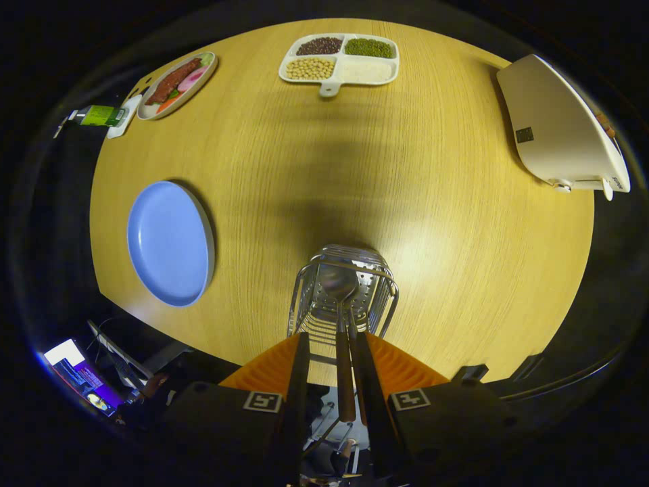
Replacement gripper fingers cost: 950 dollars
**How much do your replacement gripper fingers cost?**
They cost 950 dollars.

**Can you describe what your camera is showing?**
My gripper is over a wooden table with a metal wire holder, a blue plate, a sectioned white tray of beans, a plate of food and a white toaster-like appliance.

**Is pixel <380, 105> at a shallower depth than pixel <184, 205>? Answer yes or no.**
yes

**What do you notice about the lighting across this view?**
Bright table, dark surroundings

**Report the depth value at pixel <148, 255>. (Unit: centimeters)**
approximately 28.8 centimetres

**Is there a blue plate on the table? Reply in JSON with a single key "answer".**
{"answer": "yes"}

